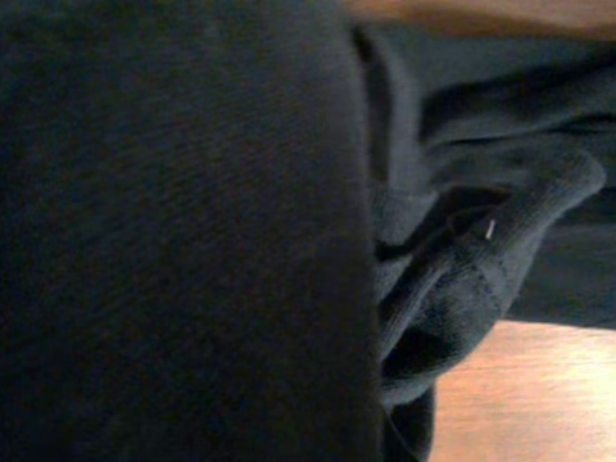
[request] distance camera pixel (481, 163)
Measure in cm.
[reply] The camera is 18.6 centimeters from pixel (481, 163).
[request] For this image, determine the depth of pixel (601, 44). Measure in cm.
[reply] Looks like 16.9 centimeters.
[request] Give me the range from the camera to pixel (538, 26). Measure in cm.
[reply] 17.2 centimeters, roughly.
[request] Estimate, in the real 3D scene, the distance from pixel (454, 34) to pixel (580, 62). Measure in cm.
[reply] Somewhere around 5.4 centimeters.
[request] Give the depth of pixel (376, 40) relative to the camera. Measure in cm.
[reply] I'd estimate 17.6 centimeters.
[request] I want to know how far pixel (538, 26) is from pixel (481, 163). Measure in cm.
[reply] ~6.1 centimeters
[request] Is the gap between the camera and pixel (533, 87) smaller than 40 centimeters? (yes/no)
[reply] Yes
